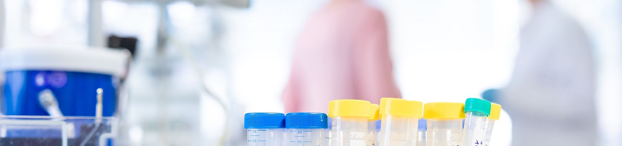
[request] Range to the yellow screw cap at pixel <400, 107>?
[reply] ~475 mm.
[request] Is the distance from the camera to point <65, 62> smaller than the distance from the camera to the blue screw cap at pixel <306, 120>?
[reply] No.
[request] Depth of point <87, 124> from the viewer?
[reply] ~598 mm.
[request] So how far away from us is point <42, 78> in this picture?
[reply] ~625 mm.
